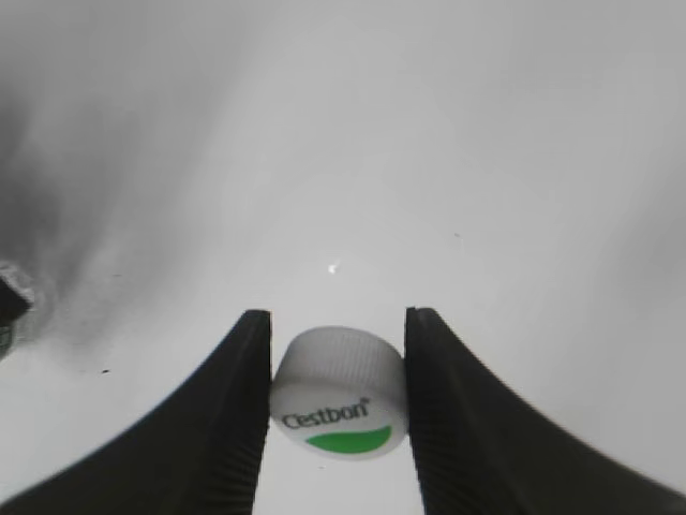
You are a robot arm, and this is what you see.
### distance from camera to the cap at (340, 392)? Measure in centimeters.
Estimated at 10.2 cm.

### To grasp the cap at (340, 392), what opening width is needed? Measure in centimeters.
2.7 cm

